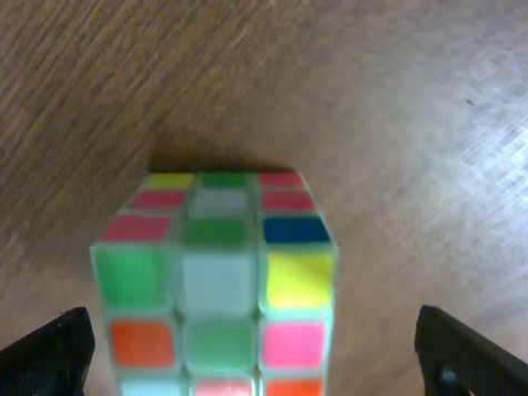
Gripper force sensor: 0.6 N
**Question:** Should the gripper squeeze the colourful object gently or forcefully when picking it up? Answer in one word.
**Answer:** Gently

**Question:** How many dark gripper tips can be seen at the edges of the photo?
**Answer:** There are two dark gripper tips.

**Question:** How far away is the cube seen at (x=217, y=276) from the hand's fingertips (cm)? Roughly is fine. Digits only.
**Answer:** 2

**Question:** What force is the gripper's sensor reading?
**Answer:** The gripper's force sensor reads 0.6 N.

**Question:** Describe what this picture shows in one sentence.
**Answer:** A blurry puzzle cube with multicoloured squares sits on a brown surface, with dark gripper tips at the lower corners.

